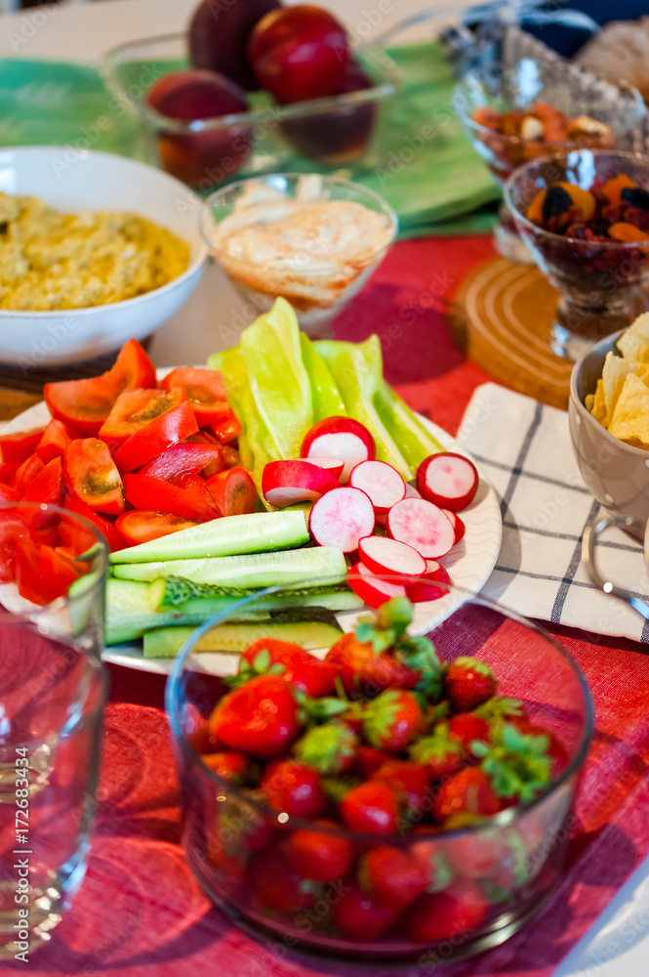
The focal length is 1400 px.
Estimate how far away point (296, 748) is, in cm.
55.4
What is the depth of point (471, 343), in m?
0.924
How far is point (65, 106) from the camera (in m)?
1.202
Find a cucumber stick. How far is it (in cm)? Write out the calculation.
Position in the image: (246, 569)
Edges: (115, 574), (345, 565)
Size in the image = √((345 − 115)² + (574 − 565)²) = 230 px
Actual size ≈ 11.1 cm
Depth = focal length × actual size ÷ size in the image = 1400 × 11.1 ÷ 230 = 67.6 cm
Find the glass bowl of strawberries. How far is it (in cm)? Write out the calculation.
Position in the image: (378, 774)
Edges: (176, 744), (574, 800)
Size in the image = √((574 − 176)² + (800 − 744)²) = 402 px
Actual size ≈ 16.0 cm
Depth = focal length × actual size ÷ size in the image = 1400 × 16.0 ÷ 402 = 55.7 cm
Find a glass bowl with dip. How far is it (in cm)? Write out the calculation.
Position in the image: (298, 241)
Edges: (200, 228), (385, 253)
Size in the image = √((385 − 200)² + (253 − 228)²) = 187 px
Actual size ≈ 11.9 cm
Depth = focal length × actual size ÷ size in the image = 1400 × 11.9 ÷ 187 = 89.1 cm
